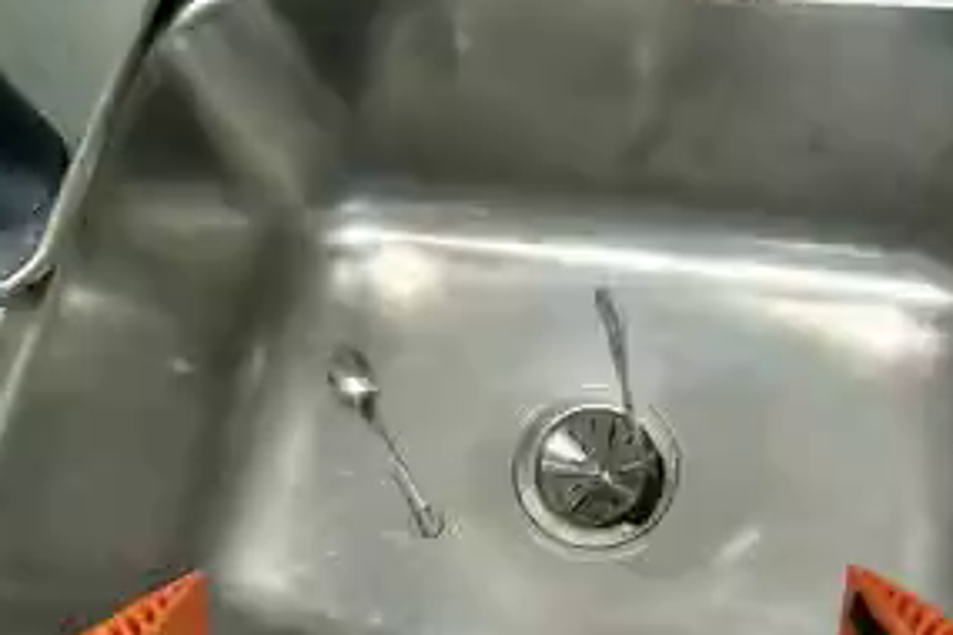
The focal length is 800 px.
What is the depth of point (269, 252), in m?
0.570
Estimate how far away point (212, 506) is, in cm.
54.1
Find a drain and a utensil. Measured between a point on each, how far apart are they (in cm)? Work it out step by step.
Drain: at (596, 476), depth ≈ 55.9 cm
Utensil: at (349, 375), depth ≈ 58.5 cm
Difference in the image plane ≈ 19.2 cm
Depth difference = 58.5 - 55.9 = 2.6 cm
Straight-line distance = √(difference in the image plane² + depth difference²) = √(19.2² + 2.6²) = 19.4 cm
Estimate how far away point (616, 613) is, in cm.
52.9
